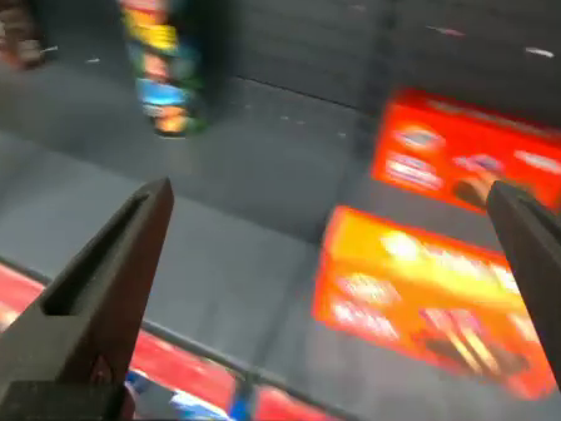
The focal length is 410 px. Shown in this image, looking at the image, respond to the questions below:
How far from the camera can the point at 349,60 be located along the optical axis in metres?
0.429

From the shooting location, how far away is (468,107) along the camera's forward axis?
0.392 metres

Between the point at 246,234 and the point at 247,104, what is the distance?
0.196m

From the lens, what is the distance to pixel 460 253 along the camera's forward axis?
0.261 meters

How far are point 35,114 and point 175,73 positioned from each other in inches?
7.79

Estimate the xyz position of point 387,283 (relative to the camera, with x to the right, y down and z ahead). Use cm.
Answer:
(7.1, 4.9, 26.8)

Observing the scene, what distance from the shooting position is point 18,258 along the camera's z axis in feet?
1.221

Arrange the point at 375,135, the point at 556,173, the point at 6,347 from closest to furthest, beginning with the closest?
1. the point at 6,347
2. the point at 556,173
3. the point at 375,135

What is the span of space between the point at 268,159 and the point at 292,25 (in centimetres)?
14.4

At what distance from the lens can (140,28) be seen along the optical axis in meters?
0.398

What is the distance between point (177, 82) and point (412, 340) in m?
0.337

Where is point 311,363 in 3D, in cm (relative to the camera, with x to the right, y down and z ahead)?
(2.4, 11.9, 31.7)

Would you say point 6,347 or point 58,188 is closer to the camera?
point 6,347

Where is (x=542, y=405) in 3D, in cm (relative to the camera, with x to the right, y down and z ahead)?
(19.7, 14.6, 29.6)

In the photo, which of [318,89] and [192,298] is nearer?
[192,298]

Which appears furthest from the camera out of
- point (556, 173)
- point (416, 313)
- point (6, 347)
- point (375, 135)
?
point (375, 135)

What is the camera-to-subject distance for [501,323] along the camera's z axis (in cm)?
25.1

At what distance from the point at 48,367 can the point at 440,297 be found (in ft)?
0.778

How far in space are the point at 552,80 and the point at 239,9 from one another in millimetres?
320

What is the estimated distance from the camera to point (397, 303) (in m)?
0.280

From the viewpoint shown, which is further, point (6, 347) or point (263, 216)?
point (263, 216)

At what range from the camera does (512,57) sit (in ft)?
1.187

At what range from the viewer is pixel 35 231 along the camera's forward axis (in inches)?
15.39
